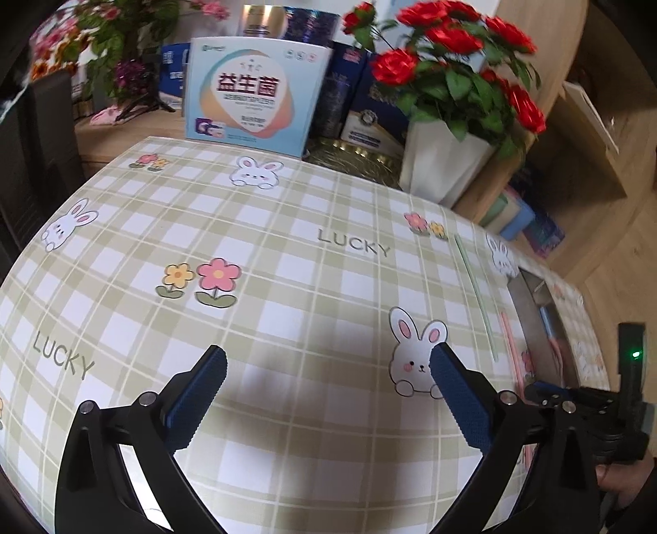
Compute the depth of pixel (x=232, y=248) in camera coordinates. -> 0.246 m.
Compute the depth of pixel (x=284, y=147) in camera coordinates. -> 0.457 m.
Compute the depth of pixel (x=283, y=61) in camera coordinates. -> 0.322 m.
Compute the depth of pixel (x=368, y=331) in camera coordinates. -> 0.228 m.
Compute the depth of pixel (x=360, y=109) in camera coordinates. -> 0.534 m.
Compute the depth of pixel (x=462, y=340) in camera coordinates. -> 0.250 m.
